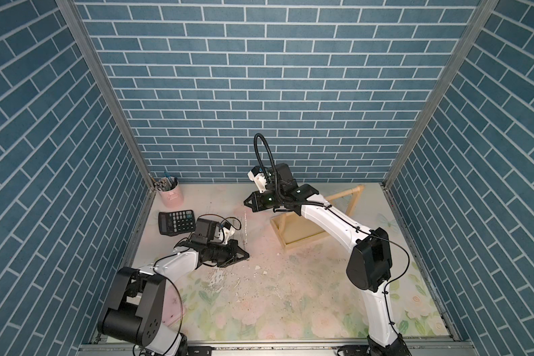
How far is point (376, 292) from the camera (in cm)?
58.1
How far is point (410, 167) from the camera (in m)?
1.09
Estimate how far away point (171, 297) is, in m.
0.85
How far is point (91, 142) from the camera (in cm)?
83.1
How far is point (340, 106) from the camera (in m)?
0.96
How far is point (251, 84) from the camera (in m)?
0.89
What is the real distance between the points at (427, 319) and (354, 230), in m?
0.55
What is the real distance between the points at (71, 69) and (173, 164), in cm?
51.1
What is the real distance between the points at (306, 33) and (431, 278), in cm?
99.9
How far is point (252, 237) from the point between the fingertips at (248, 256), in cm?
17.3
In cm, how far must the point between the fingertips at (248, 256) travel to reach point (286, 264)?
17.5
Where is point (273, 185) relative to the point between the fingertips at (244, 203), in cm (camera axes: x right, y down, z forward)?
9.5, -5.2, -14.6
